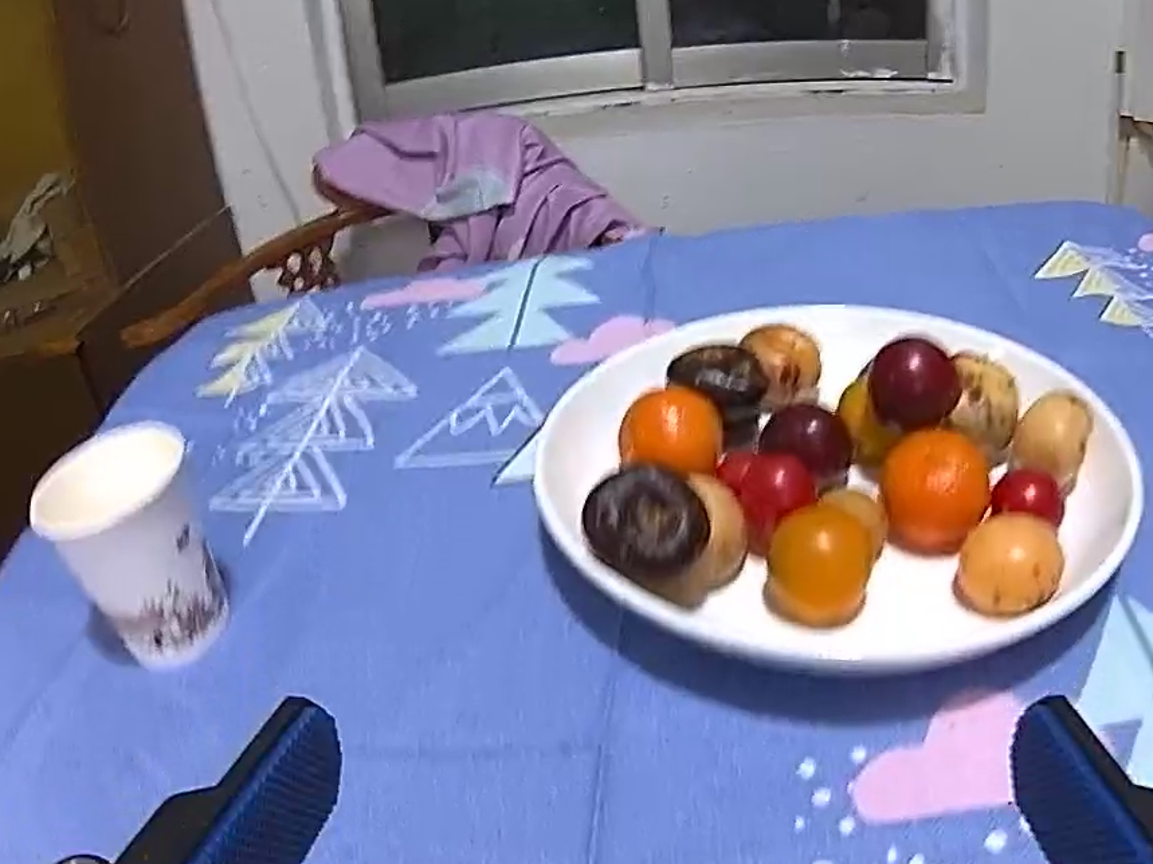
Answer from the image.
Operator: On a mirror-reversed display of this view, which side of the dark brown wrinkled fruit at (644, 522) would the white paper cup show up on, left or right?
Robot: right
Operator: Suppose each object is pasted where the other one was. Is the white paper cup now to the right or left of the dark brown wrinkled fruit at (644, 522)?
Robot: right
